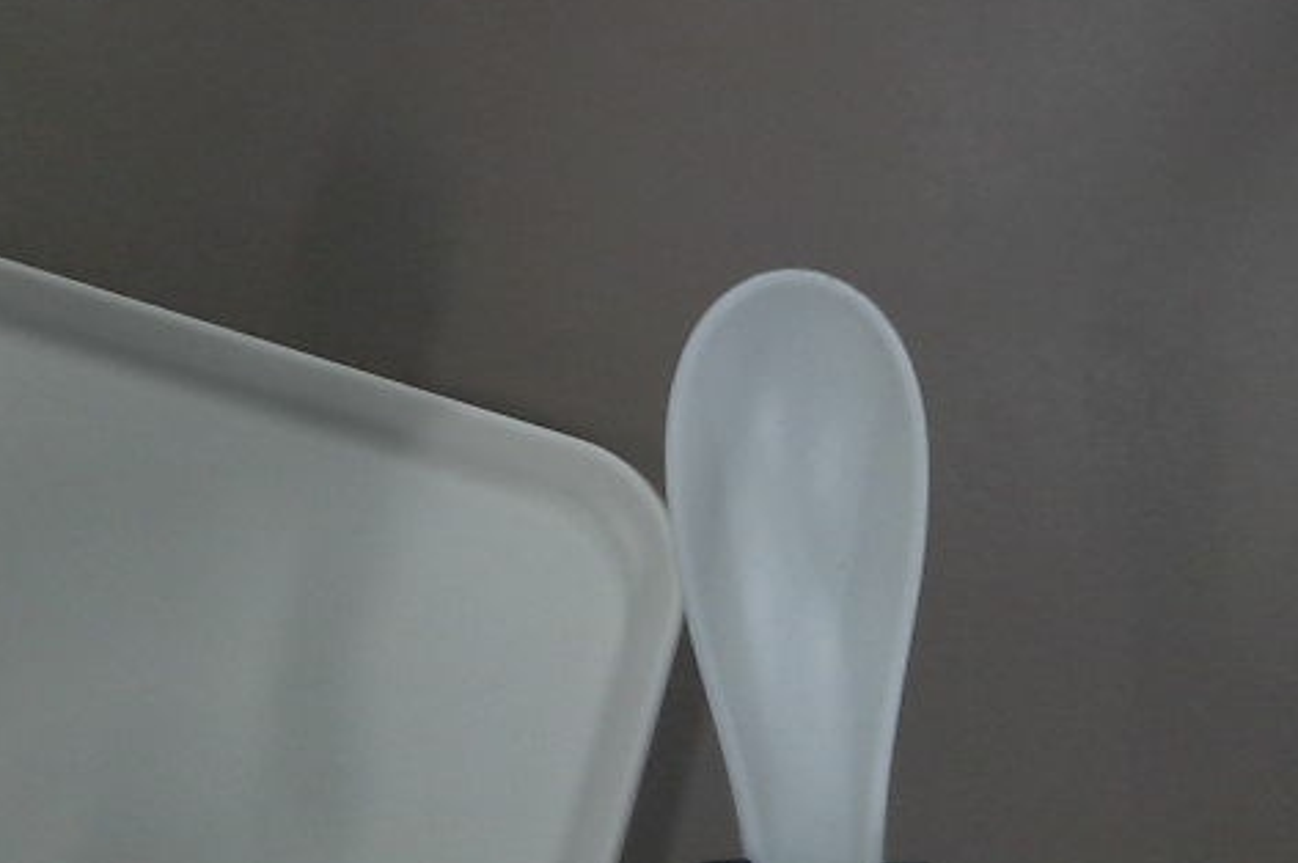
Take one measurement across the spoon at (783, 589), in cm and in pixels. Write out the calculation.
Physical size ≈ 3.8 cm
Edges: (682, 593), (918, 584)
Size in pixels = √((918 − 682)² + (593 − 584)²) = 236 px
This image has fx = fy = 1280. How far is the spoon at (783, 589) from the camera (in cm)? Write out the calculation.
Distance = focal length × physical size / size in pixels = 1280 × 3.8 / 236 = 20.6 cm
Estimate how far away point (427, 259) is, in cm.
32.1
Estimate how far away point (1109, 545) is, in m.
0.333
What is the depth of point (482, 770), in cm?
27.4
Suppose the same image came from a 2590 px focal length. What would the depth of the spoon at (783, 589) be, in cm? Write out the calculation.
Distance = focal length × physical size / size in pixels = 2590 × 3.8 / 236 = 41.7 cm
